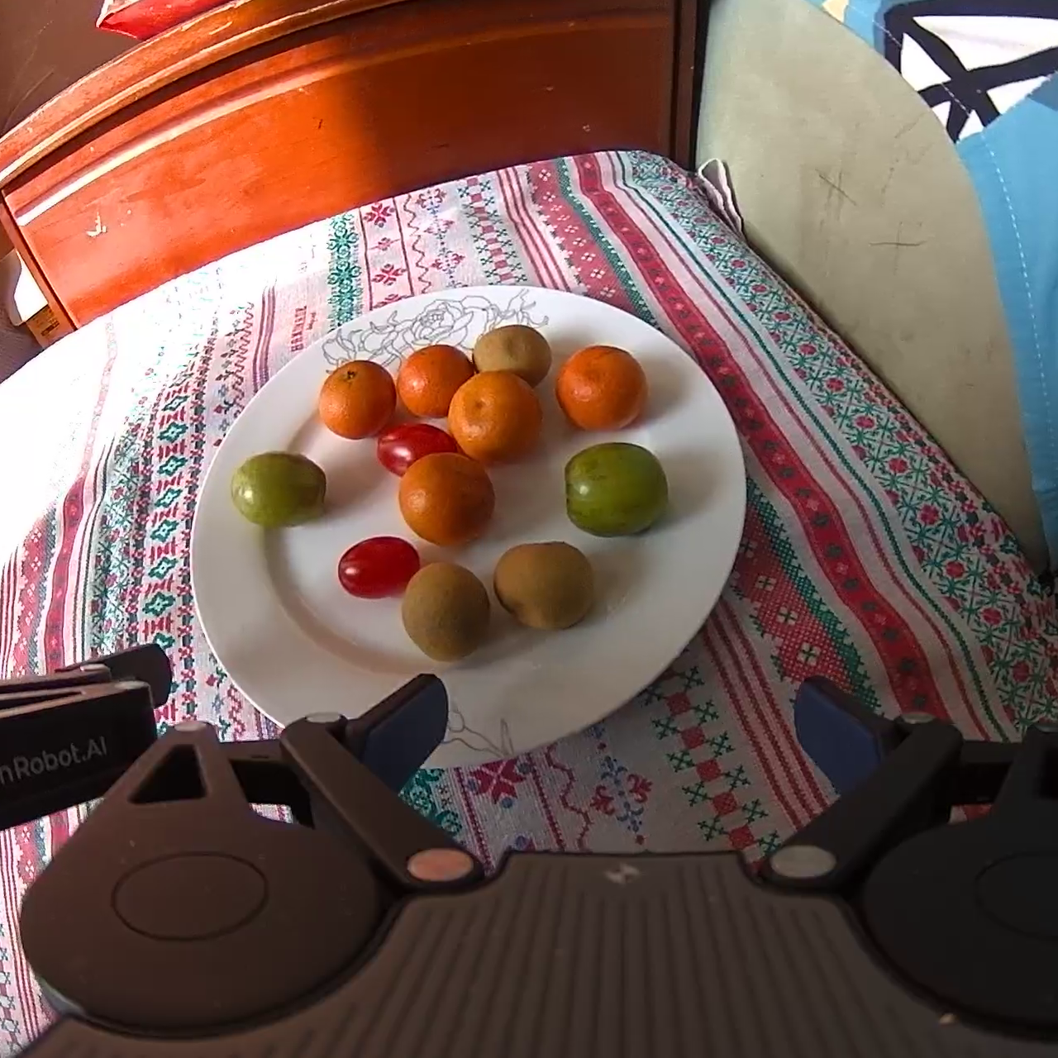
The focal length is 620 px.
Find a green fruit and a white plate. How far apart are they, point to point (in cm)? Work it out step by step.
Green fruit: pixel (612, 481), depth ~ 18.2 cm
White plate: pixel (300, 645), depth ~ 17.5 cm
Offset in the image plane ~ 11.2 cm
Depth offset = 18.2 - 17.5 = 0.7 cm
Total distance = sqrt(offset in the image plane**2 + depth offset**2) = sqrt(11.2**2 + 0.7**2) = 11.2 cm
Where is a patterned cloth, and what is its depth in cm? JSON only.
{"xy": [879, 578], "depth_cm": 19.4}
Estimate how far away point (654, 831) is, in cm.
15.7
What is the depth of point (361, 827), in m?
0.06
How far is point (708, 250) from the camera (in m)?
0.28
